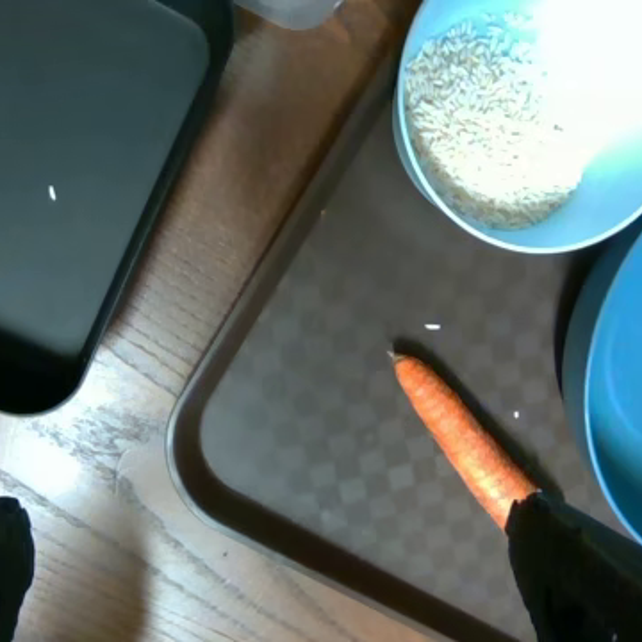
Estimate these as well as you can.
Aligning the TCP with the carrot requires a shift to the right.
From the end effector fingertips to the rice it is 21 centimeters.
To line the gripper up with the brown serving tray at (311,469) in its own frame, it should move 2 centimeters right and 12 centimeters down.
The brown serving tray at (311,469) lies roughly 19 centimeters from the fingertips.
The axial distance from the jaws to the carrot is 14 centimeters.
